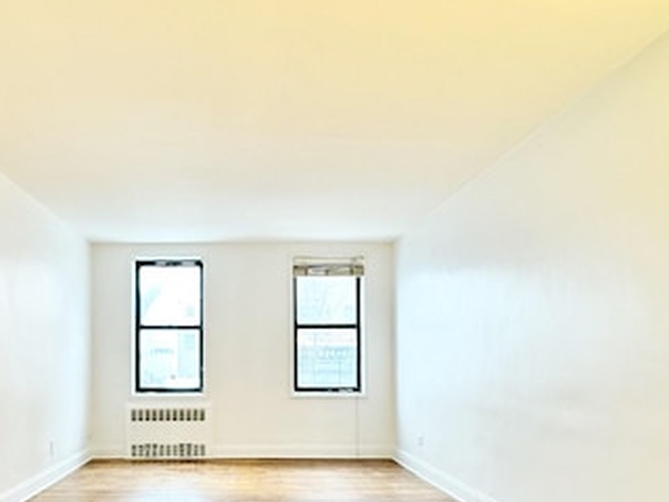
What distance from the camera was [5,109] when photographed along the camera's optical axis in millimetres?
3229

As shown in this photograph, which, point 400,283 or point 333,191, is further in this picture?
point 400,283

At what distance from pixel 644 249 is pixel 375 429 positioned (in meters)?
4.60

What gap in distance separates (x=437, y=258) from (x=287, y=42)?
129 inches

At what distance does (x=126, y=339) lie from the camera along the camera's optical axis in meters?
6.78

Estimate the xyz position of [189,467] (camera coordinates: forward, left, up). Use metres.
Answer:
(6.09, 1.43, -2.14)

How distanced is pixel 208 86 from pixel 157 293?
432cm

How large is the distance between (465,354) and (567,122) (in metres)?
1.95

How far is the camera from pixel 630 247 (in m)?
2.98

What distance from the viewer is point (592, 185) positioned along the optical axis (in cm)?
333

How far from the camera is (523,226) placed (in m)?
4.04

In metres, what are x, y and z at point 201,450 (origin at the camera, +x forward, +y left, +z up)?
(6.63, 1.42, -2.14)

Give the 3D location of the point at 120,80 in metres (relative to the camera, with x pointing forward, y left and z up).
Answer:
(2.97, 0.97, 0.75)

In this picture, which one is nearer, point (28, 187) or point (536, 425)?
point (536, 425)

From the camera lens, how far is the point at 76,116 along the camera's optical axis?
3.34 meters

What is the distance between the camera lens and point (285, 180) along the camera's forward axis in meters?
4.66

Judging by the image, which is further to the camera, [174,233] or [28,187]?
[174,233]

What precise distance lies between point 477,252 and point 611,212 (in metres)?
1.69

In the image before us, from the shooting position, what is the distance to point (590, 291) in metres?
3.26

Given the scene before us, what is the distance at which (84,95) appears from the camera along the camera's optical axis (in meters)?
3.10

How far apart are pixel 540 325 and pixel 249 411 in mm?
3938

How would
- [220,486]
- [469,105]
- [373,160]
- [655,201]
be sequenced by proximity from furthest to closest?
1. [220,486]
2. [373,160]
3. [469,105]
4. [655,201]

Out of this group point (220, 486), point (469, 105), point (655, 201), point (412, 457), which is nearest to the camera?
point (655, 201)
